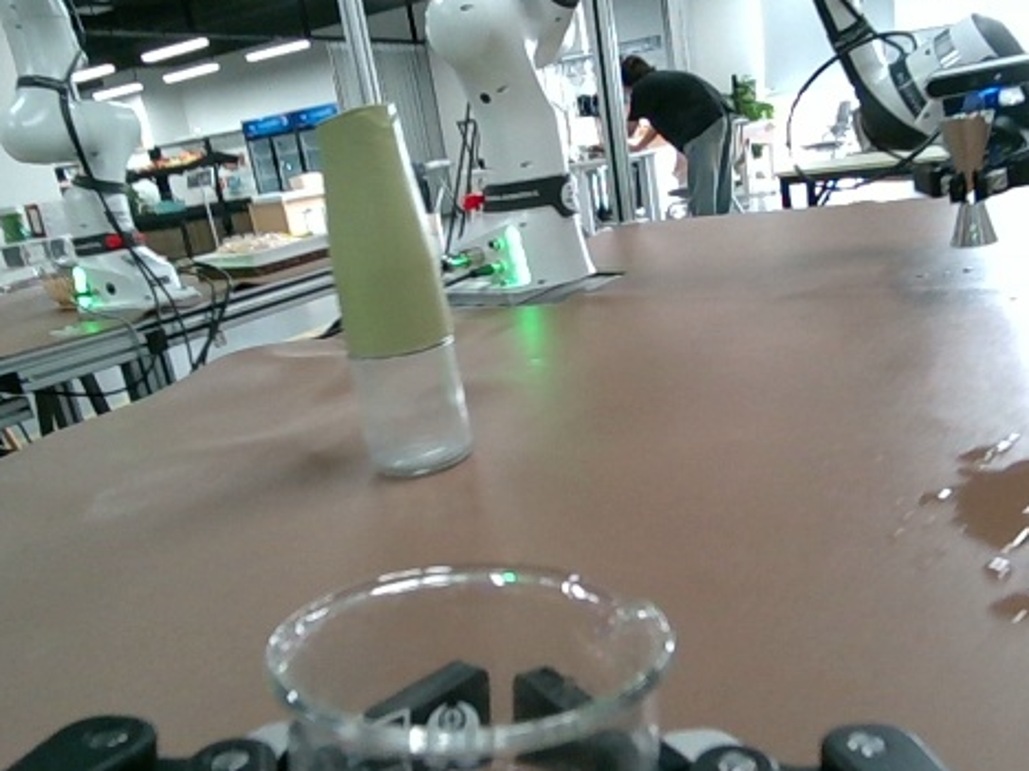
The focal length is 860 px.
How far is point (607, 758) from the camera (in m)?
0.114
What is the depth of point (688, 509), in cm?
45.5
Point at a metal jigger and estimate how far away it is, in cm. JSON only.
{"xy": [966, 131], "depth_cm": 78.4}
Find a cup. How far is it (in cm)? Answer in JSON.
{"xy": [477, 670], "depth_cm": 14.2}
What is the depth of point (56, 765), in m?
0.096
